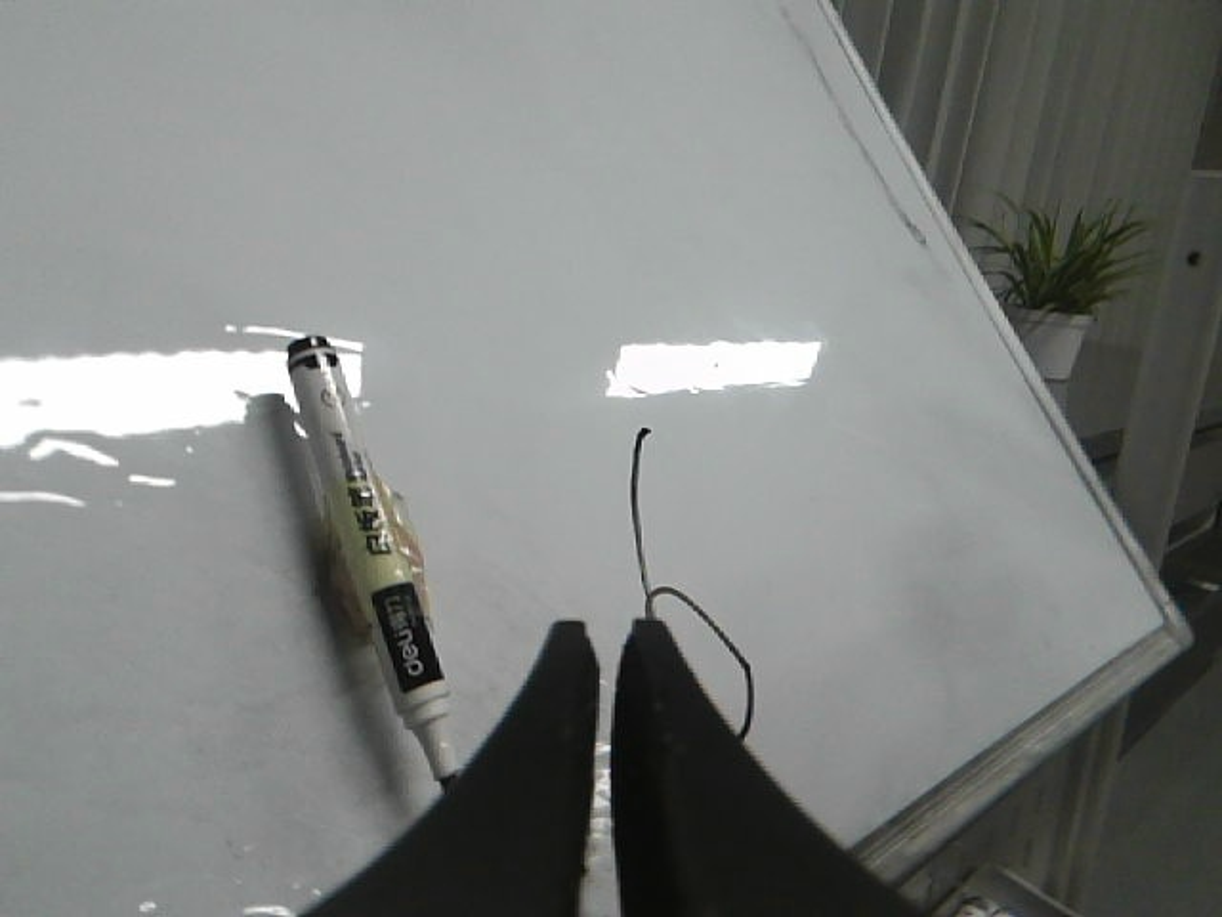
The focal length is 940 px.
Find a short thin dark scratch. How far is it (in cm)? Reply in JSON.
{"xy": [909, 224], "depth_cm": 65.6}
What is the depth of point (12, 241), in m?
0.271
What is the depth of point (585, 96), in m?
0.482
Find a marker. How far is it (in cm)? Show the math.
Position in the image: (375, 558)
Opposite edges: (348, 570), (405, 550)
Span in the image = sqrt((405 - 348)**2 + (570 - 550)**2) = 60 px
Real span ~ 1.7 cm
Distance = focal length * real span / span in the image = 940 * 1.7 / 60 = 26.6 cm
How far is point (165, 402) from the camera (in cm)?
27.8
